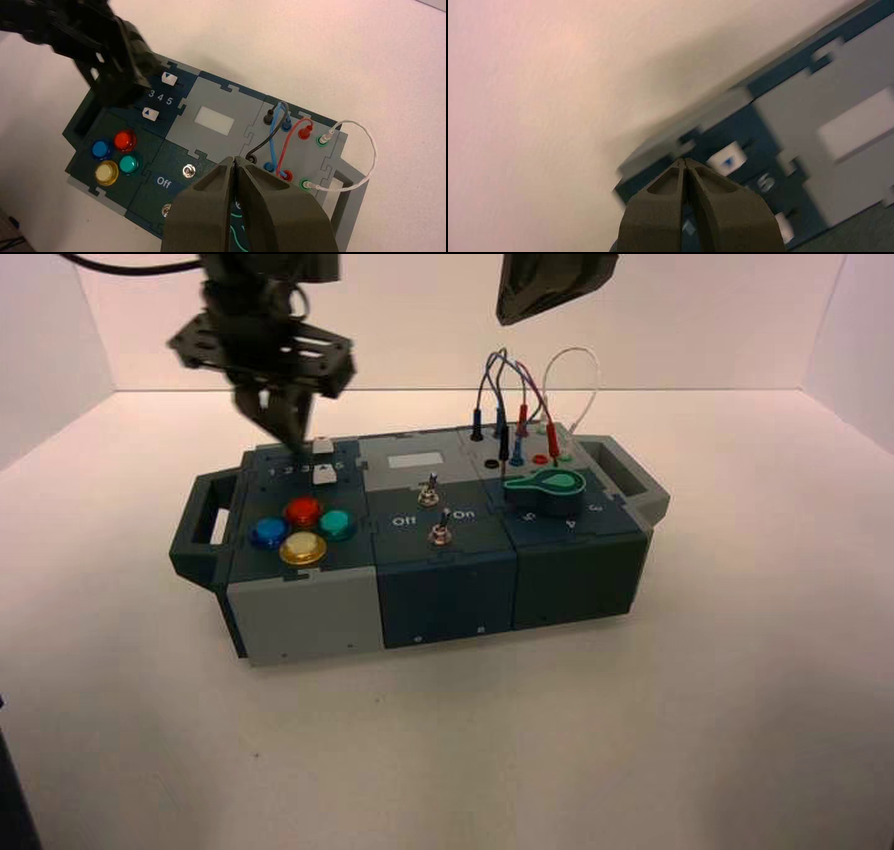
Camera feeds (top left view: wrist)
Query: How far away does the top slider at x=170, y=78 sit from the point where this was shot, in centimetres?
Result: 31.0 centimetres
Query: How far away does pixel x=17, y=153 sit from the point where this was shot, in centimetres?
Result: 42.2 centimetres
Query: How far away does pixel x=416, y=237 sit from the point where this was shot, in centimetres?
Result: 30.1 centimetres
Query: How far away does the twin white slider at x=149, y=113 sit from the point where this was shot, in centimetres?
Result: 29.4 centimetres
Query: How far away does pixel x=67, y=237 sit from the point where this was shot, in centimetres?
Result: 36.6 centimetres
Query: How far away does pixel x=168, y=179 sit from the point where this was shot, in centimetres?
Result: 28.1 centimetres
